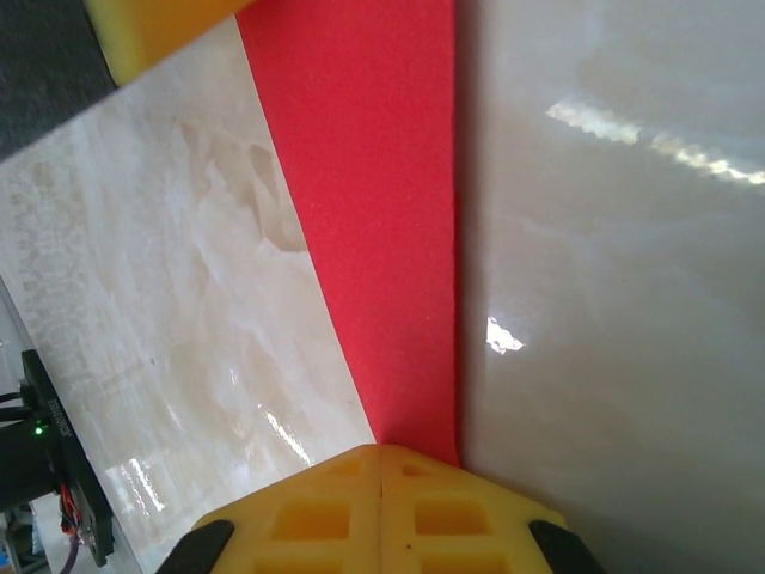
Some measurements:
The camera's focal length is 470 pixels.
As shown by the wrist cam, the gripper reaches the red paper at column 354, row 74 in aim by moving up.
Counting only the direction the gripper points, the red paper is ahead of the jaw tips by 15 mm.
